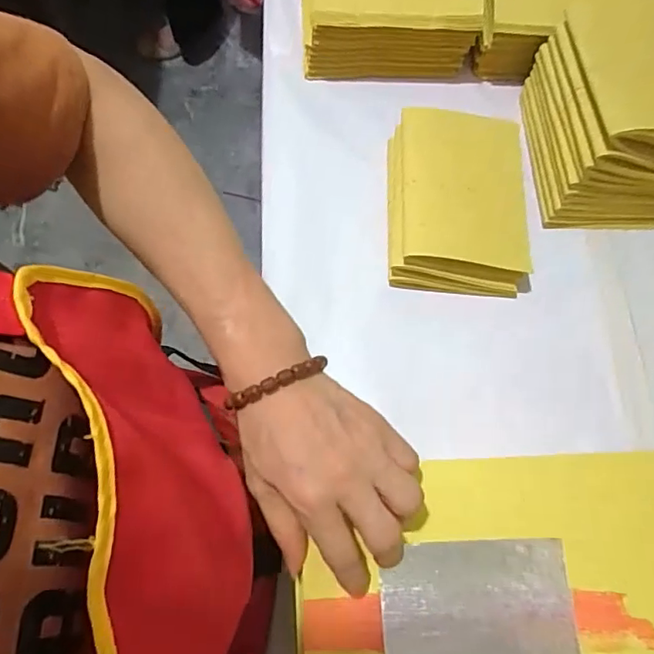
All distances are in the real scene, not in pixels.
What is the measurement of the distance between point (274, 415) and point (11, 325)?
14.4 centimetres

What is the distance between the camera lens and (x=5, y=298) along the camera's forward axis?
17.0 cm

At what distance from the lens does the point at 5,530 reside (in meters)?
0.154

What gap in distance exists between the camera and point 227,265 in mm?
306

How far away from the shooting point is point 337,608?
0.300 meters

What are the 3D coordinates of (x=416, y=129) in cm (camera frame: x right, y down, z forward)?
(8.3, -18.5, 50.8)

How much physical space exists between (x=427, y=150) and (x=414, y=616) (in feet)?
1.237

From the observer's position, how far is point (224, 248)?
1.013ft

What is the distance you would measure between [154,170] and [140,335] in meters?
0.111

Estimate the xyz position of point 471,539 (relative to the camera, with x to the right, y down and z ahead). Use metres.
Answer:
(0.085, 0.125, 0.320)

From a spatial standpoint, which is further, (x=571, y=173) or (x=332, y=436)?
(x=571, y=173)

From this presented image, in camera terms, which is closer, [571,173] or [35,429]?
[35,429]

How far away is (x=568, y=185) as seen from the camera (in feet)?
1.561

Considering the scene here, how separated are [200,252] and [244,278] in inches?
1.13

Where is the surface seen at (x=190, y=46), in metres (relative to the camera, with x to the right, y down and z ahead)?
(-0.519, -1.067, 2.035)

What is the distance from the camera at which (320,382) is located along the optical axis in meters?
0.301

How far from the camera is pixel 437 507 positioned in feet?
1.061

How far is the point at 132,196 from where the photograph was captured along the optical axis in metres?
0.300

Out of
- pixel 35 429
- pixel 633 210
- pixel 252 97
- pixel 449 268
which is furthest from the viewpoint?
pixel 252 97

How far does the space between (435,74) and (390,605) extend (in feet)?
1.689

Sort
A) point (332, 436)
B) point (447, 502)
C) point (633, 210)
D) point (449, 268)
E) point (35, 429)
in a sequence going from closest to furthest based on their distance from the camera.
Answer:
point (35, 429) < point (332, 436) < point (447, 502) < point (449, 268) < point (633, 210)

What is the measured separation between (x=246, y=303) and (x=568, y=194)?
0.334 metres

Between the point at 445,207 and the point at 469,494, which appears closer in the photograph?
the point at 469,494
